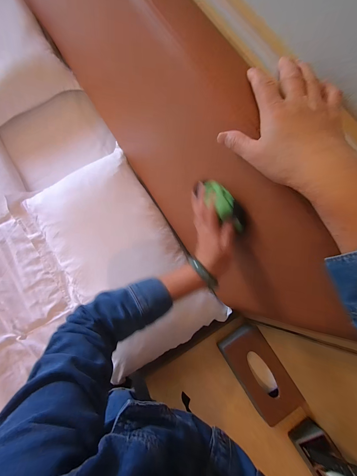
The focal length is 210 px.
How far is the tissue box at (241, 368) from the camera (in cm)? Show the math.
Edges: (233, 332), (288, 416)
Real span ~ 30.3 cm
Span in pixels = sqrt((288 - 233)**2 + (416 - 332)**2) = 100 px
Distance = focal length * real span / span in pixels = 210 * 30.3 / 100 = 63.6 cm
